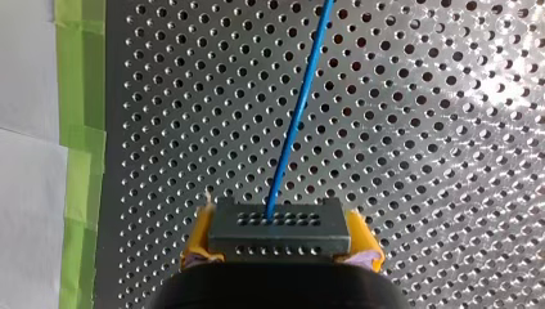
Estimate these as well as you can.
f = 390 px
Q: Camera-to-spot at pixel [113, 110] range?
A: Around 38.4 cm
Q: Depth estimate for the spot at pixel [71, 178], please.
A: Around 41.3 cm
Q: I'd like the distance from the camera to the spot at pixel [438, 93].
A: Around 33.5 cm
